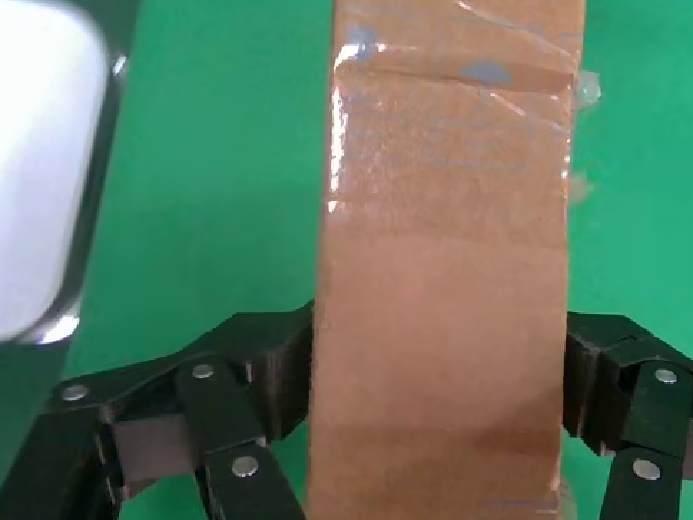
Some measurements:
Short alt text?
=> Gripper holding a taped cardboard box
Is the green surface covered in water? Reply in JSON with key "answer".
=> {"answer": "no"}
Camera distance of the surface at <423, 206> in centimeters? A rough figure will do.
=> 13
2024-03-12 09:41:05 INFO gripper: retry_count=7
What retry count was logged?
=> The logged retry count is 7.
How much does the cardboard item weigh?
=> I can't tell its weight from the photo.
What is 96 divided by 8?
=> It's 12
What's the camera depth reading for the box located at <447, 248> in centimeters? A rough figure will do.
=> 13
